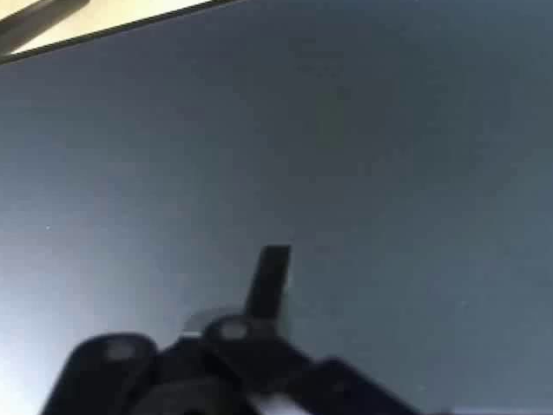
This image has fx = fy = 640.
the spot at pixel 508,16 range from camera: 394 millimetres.
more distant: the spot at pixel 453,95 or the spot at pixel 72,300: The spot at pixel 72,300.
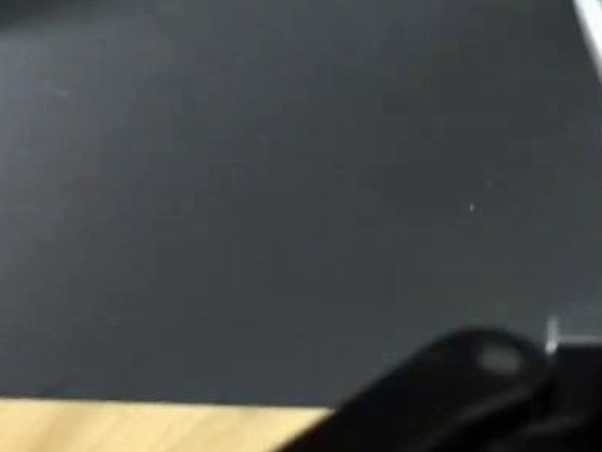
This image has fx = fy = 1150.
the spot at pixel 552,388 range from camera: 119 millimetres.
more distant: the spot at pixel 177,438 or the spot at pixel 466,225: The spot at pixel 177,438.
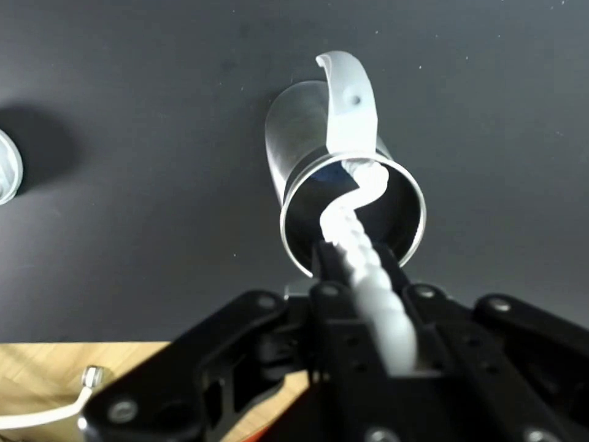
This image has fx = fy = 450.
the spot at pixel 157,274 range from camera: 539 millimetres.
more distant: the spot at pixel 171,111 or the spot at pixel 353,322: The spot at pixel 171,111.
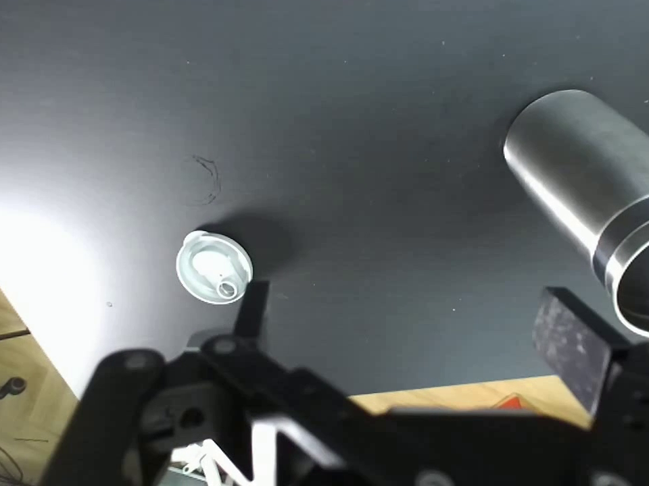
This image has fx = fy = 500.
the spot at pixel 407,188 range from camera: 520 millimetres.
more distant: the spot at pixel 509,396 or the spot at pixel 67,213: The spot at pixel 509,396.
